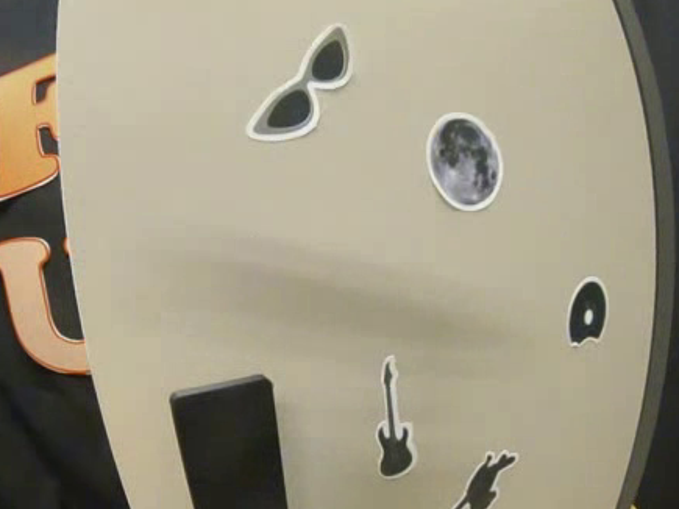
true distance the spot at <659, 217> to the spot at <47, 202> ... 929 mm
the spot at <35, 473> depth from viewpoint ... 902 mm
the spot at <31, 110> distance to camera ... 833 mm
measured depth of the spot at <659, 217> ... 311 mm
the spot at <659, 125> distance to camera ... 311 mm
